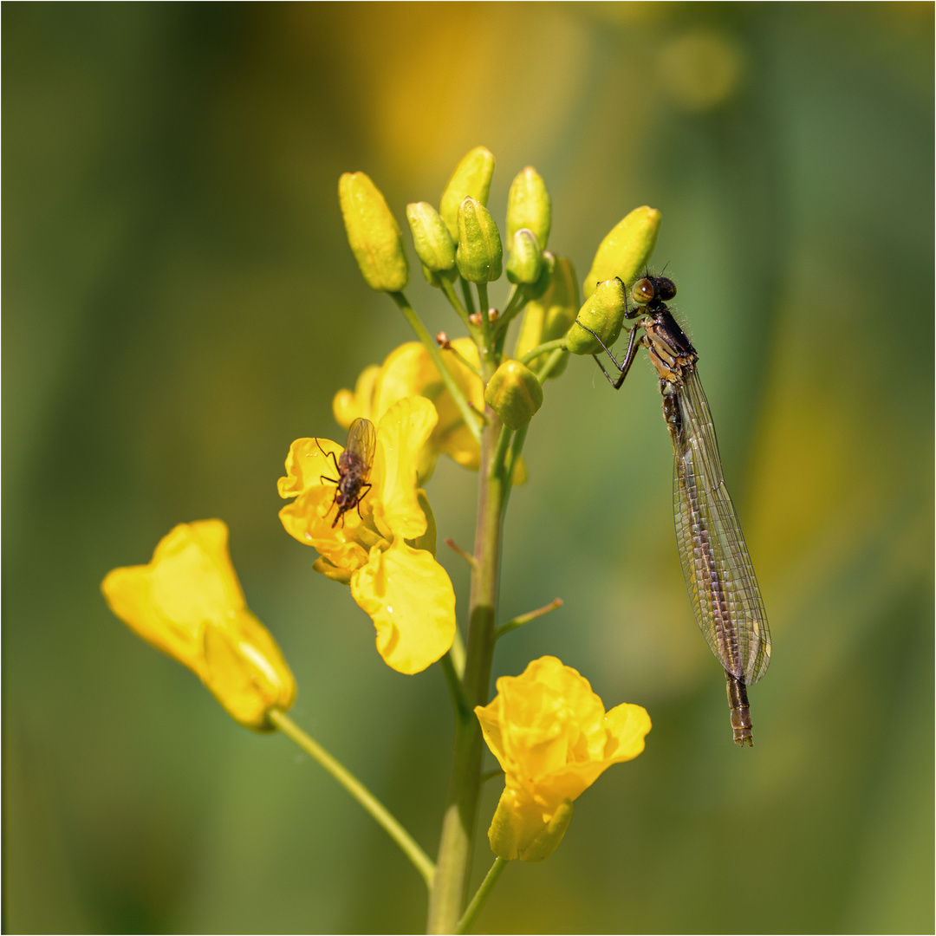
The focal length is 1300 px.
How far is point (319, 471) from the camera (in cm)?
8.7
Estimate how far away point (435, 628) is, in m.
0.081
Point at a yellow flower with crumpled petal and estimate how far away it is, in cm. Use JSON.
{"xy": [379, 536], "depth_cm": 8.9}
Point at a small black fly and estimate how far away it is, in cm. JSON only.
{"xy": [352, 468], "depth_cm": 8.7}
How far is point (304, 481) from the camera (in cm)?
8.7
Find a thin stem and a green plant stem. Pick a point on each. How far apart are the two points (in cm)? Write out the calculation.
Thin stem: at (475, 688), depth: about 8.7 cm
Green plant stem: at (358, 793), depth: about 9.0 cm
Offset across the image: about 1.1 cm
Depth offset = 9.0 - 8.7 = 0.3 cm
Total distance = sqrt(offset across the image^2 + depth offset^2) = sqrt(1.1^2 + 0.3^2) = 1.1 cm
